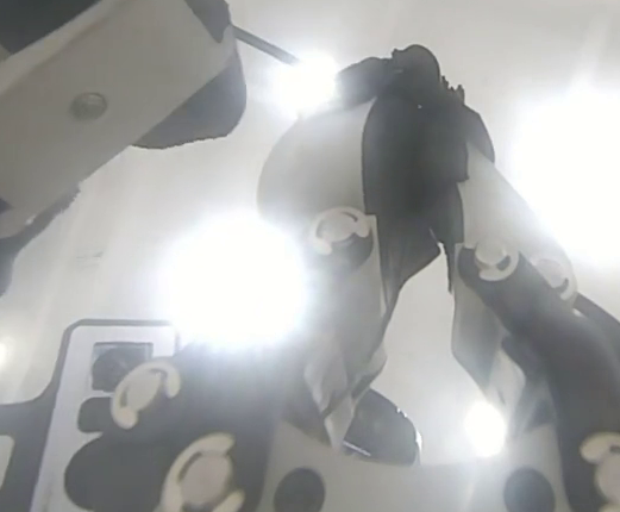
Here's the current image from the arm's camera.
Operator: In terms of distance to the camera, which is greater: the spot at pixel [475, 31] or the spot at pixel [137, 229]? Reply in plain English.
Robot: The spot at pixel [137, 229], I'd say.
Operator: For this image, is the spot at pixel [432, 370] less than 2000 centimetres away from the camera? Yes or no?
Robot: Yes
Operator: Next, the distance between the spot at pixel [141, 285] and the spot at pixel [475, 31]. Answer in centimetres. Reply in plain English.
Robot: Around 573 centimetres, point to point.
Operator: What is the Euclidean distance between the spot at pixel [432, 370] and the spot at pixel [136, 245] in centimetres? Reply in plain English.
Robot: Around 460 centimetres.
